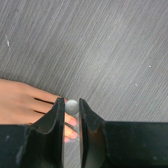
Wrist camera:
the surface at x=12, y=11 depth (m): 0.183
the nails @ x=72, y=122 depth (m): 0.211
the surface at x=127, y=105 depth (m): 0.224
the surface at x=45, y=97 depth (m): 0.196
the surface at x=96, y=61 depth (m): 0.207
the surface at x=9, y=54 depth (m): 0.192
